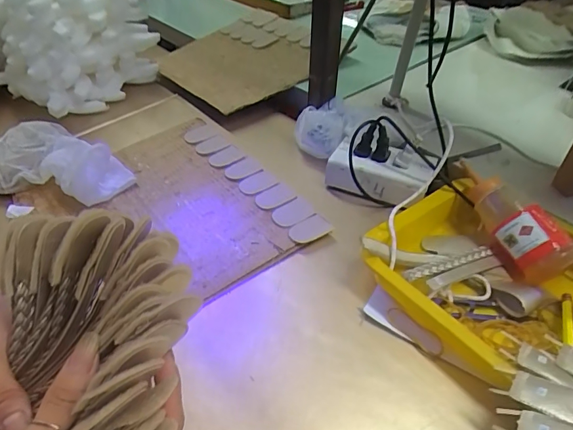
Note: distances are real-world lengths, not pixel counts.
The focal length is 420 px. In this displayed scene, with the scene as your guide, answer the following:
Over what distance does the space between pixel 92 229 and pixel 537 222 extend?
0.39 metres

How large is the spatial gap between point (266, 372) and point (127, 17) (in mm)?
671

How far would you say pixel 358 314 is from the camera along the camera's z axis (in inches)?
15.73

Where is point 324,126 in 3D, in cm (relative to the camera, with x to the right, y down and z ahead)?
(4.8, -11.4, 55.4)

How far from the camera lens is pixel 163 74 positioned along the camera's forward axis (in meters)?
0.74

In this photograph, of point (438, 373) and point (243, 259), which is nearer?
point (438, 373)

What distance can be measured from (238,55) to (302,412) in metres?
0.65

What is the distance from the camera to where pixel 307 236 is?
18.25 inches

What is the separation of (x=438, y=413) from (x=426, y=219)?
201 millimetres

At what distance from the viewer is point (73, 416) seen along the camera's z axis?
0.641 ft

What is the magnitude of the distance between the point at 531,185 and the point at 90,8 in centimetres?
66.9

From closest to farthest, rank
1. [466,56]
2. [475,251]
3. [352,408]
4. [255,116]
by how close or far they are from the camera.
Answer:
[352,408], [475,251], [255,116], [466,56]

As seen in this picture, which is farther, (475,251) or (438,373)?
(475,251)

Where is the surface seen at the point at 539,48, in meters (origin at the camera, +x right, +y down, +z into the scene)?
(0.390, -0.256, 0.687)

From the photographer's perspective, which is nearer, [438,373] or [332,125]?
[438,373]

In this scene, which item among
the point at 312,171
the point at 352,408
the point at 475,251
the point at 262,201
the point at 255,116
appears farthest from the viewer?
the point at 255,116

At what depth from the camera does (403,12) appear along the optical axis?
0.81 meters

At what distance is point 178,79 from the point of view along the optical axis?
71.1 centimetres

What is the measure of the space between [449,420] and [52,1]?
0.72 meters

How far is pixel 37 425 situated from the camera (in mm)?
190

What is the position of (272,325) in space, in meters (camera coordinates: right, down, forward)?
(-0.014, 0.106, 0.393)

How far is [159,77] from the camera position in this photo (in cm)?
74.2

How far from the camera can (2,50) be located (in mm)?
689
